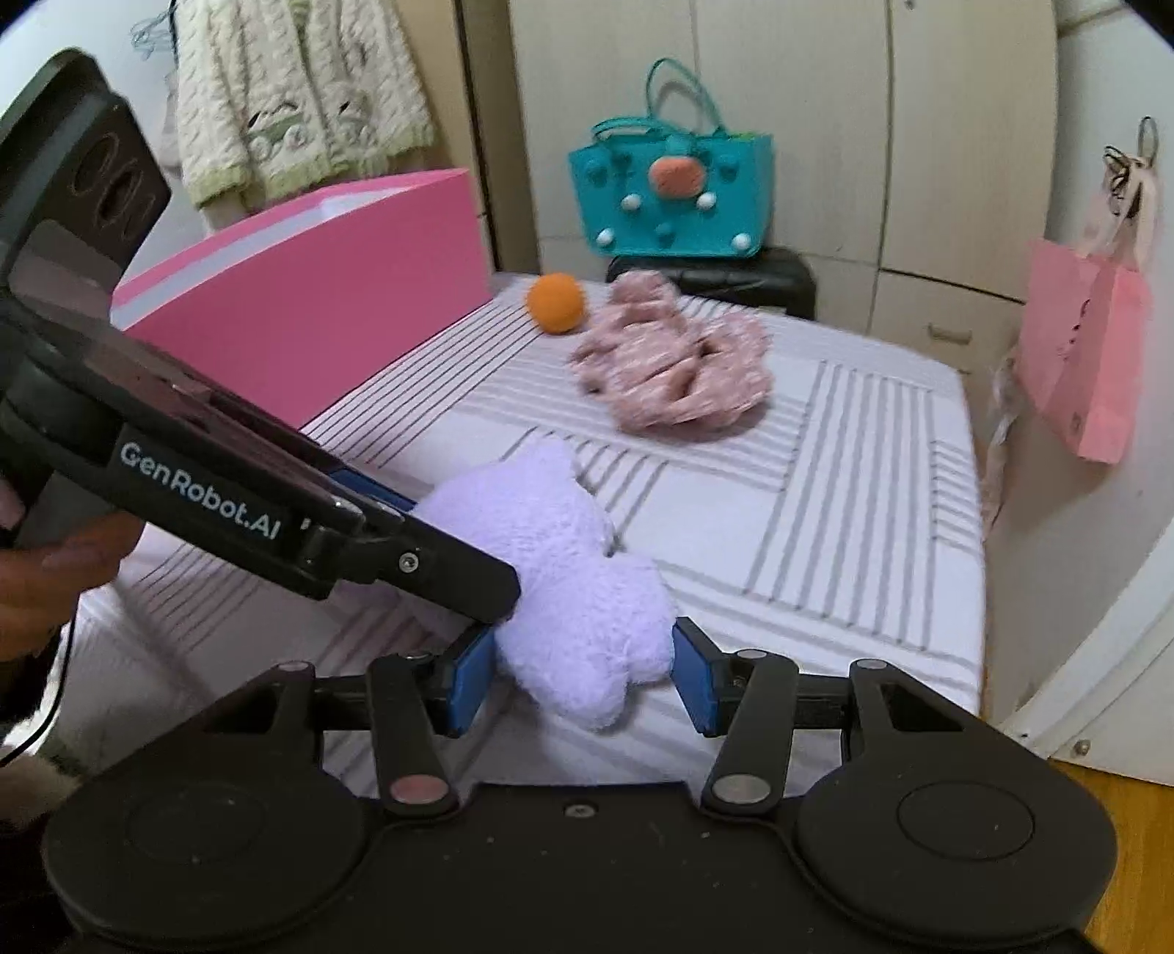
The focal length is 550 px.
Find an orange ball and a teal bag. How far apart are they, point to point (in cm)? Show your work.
Orange ball: pixel (556, 303), depth ≈ 33.7 cm
Teal bag: pixel (672, 199), depth ≈ 75.6 cm
Gap in the image plane ≈ 39.1 cm
Depth gap = 75.6 − 33.7 = 41.9 cm
Straight-line distance = √(gap in the image plane² + depth gap²) = √(39.1² + 41.9²) = 57.3 cm
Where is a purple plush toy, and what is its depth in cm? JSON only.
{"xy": [566, 573], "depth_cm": 14.3}
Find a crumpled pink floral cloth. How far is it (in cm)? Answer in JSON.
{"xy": [676, 375], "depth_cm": 23.8}
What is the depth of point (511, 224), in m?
1.164
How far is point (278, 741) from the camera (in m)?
0.061
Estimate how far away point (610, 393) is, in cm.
25.4
